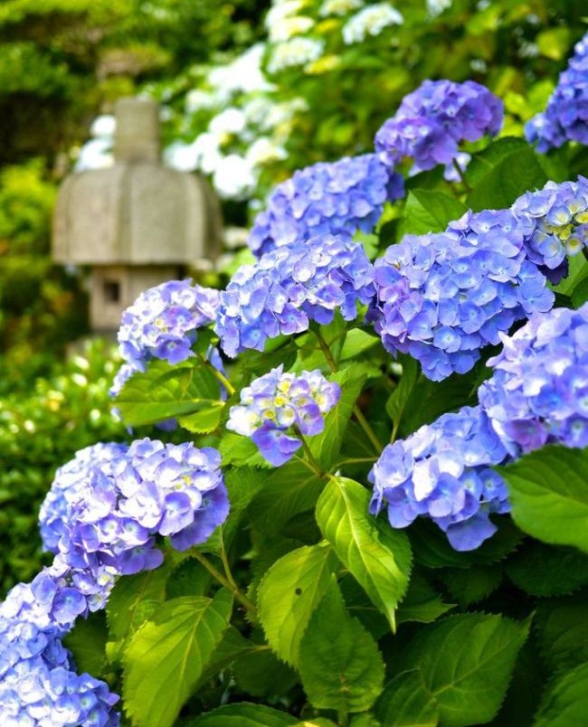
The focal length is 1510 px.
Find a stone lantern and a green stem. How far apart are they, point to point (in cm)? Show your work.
Stone lantern: at (134, 218), depth ≈ 361.4 cm
Green stem: at (355, 407), depth ≈ 144.9 cm
Offset in the image plane ≈ 58.7 cm
Depth offset = 361.4 - 144.9 = 216.5 cm
Straight-line distance = √(offset in the image plane² + depth offset²) = √(58.7² + 216.5²) = 224.3 cm
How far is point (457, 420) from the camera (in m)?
1.288
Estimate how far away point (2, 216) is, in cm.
507.8
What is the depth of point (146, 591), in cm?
140.3
